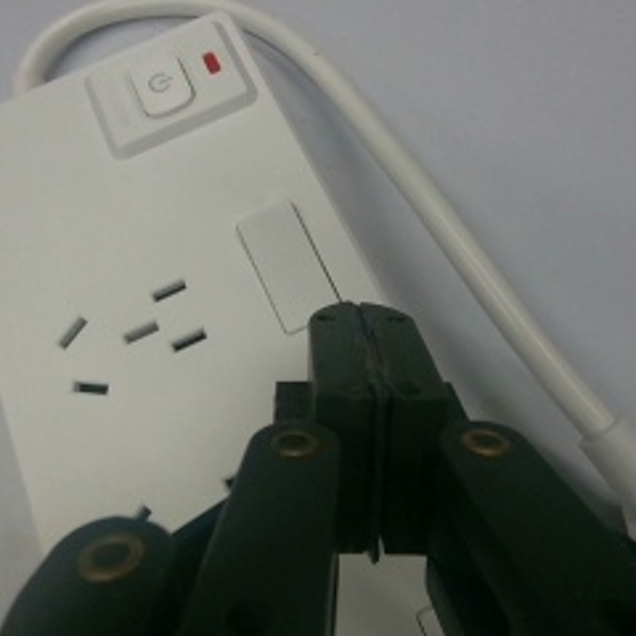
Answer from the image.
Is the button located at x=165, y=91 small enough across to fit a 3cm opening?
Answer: yes
